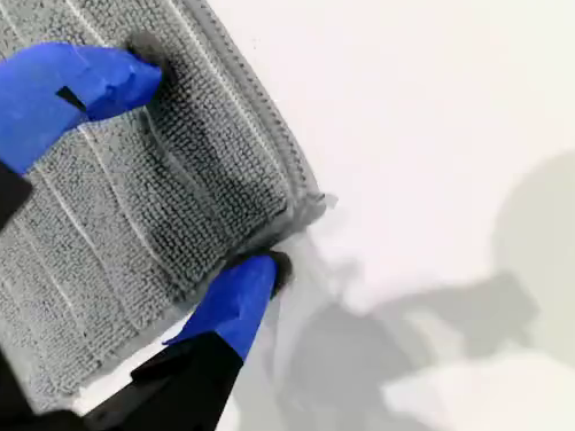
> What's the 3D distance the surface at 327,47 to the surface at 64,213 (centimeters)? Number only.
11.1
> In this picture, how far from the camera is the surface at 476,195 (centimeters)? Number only.
12.3
> Which is closer to where the photo was taken from, the surface at 327,47 or the surface at 64,213?
surface at 327,47
> From the camera, how far is the surface at 303,24 (centimeters)? Number only.
13.1
